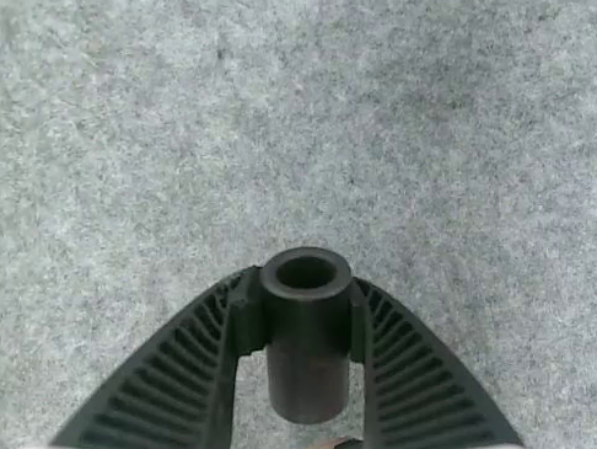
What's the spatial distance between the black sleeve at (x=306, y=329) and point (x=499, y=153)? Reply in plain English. Measured in 3D, the distance from the black sleeve at (x=306, y=329) to point (x=499, y=153) is 0.160 metres.
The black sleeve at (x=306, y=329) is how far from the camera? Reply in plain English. The range from the camera to the black sleeve at (x=306, y=329) is 0.124 metres.
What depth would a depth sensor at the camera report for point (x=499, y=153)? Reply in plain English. Point (x=499, y=153) has a depth from the camera of 0.244 metres.
